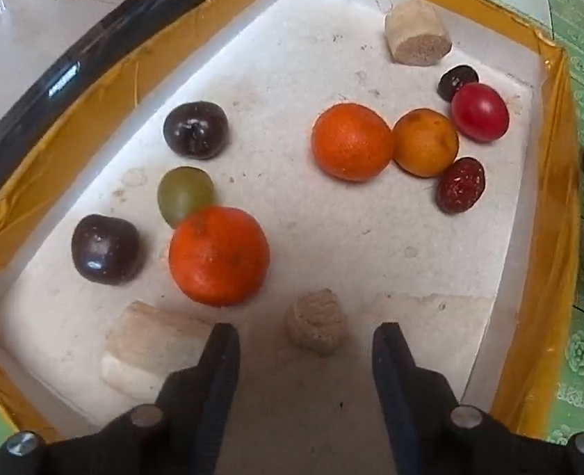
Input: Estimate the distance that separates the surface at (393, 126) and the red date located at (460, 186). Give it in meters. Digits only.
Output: 0.042
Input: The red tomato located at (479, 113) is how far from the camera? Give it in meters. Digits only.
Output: 0.192
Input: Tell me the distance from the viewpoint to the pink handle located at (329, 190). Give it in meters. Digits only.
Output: No pink handle in this image
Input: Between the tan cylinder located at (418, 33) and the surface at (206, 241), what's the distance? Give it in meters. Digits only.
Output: 0.164
